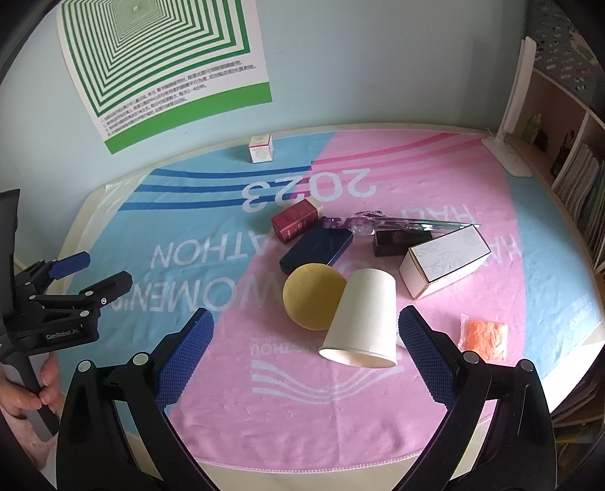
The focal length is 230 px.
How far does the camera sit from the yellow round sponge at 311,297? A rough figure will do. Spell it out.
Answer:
Two hundred forty-six millimetres.
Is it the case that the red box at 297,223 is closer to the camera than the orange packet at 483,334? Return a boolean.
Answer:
False
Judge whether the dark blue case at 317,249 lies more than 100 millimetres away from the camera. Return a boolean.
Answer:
True
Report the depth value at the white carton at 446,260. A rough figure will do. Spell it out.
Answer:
Two hundred twenty millimetres.
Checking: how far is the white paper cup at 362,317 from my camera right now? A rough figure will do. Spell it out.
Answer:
One hundred ninety-one millimetres.
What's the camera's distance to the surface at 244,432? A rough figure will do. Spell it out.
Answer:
One hundred eighty-seven millimetres.
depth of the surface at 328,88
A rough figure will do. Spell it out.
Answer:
Four hundred twenty-four millimetres.
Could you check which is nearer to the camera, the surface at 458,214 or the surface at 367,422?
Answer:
The surface at 367,422.
